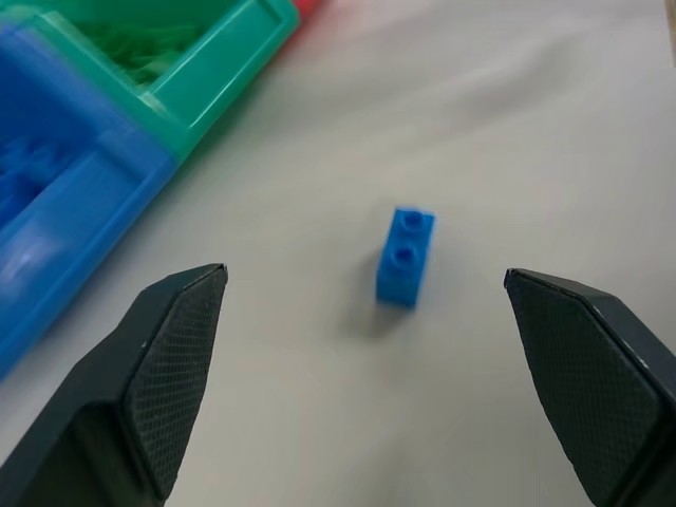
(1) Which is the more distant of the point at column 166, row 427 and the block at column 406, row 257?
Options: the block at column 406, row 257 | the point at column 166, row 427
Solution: the block at column 406, row 257
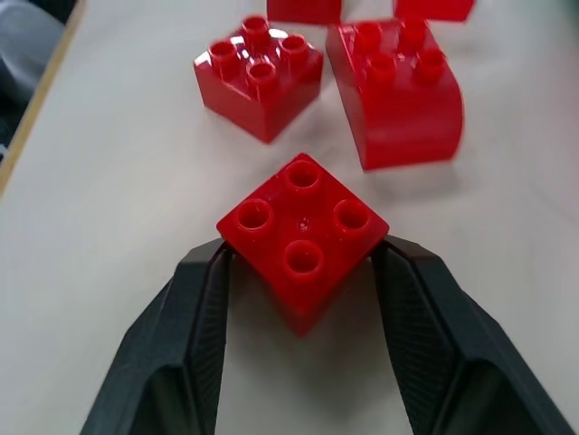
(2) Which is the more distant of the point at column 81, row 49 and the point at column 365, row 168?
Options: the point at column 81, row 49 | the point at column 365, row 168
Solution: the point at column 81, row 49
